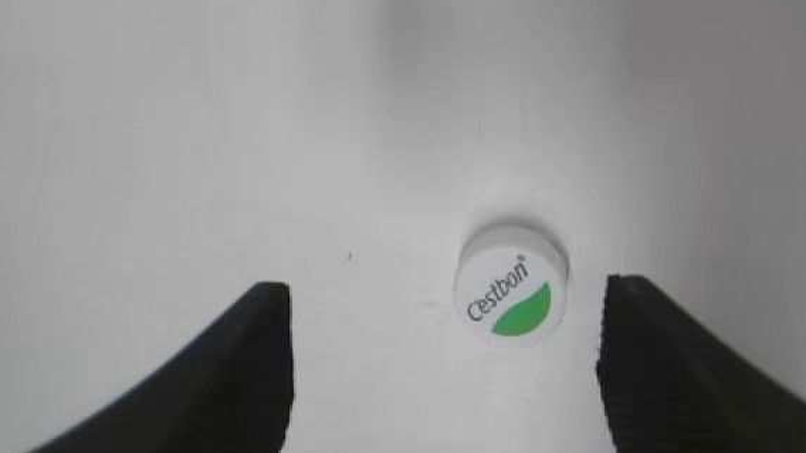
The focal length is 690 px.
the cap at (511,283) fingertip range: 68 millimeters
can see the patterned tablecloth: No
